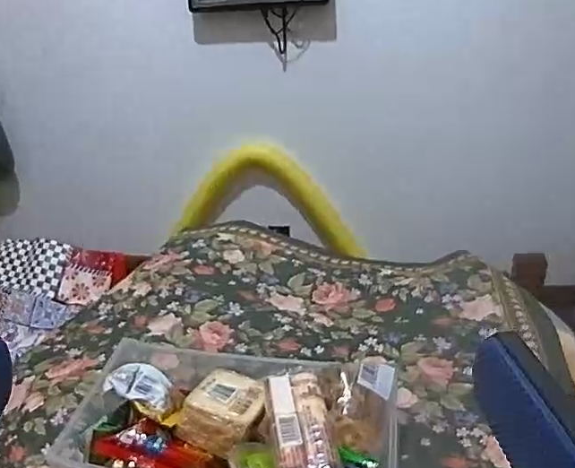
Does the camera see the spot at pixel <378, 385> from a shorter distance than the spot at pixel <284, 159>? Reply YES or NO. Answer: YES
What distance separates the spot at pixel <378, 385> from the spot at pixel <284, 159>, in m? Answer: 1.3 m
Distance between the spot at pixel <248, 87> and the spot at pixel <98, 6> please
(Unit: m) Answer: 0.5 m
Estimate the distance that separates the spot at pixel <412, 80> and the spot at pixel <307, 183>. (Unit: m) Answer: 0.4 m
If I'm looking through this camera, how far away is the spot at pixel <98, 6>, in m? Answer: 1.5 m
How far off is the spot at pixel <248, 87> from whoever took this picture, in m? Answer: 1.6 m
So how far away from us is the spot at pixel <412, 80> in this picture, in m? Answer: 1.5 m
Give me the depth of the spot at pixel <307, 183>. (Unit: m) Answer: 1.6 m
